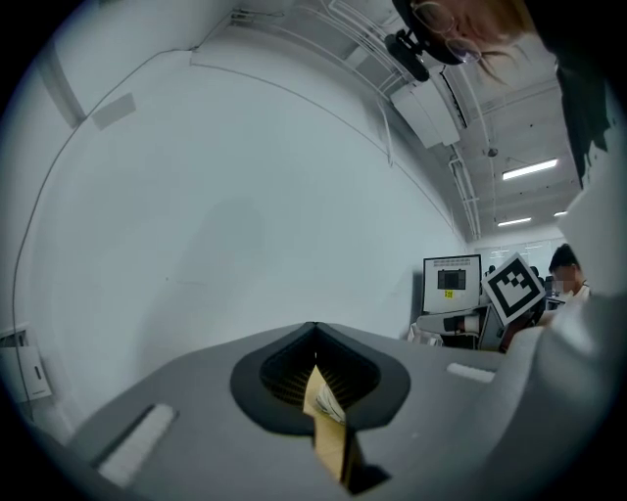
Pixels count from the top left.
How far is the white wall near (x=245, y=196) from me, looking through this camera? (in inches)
Roughly 19 in.
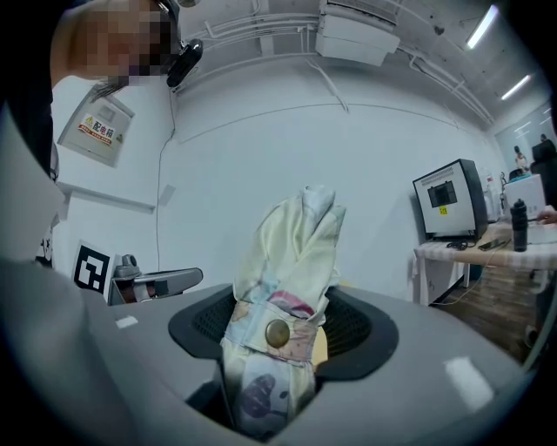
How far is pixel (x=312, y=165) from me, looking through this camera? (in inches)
Roughly 35 in.
